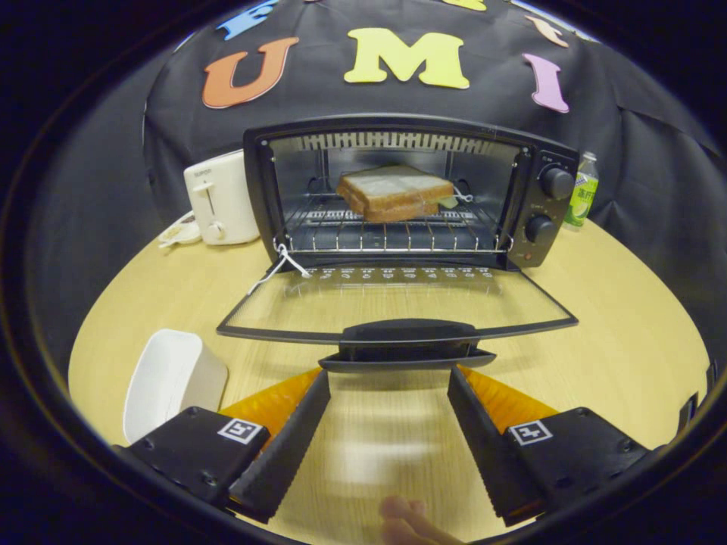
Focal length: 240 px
With the spot at (247, 332) as zero, what's the depth of the spot at (553, 227)? Use a full sentence.
=> From the camera, the spot at (553, 227) is more distant than the spot at (247, 332) by 4.9 centimetres.
What is the distance between the camera and the spot at (472, 301)? Use a full sentence.
=> Measured from the camera, the spot at (472, 301) is 23.7 centimetres away.
What's the z-distance of the spot at (286, 319) from the camera? Use a full sentence.
=> Relative to the camera, the spot at (286, 319) sits at a depth of 22.6 centimetres.
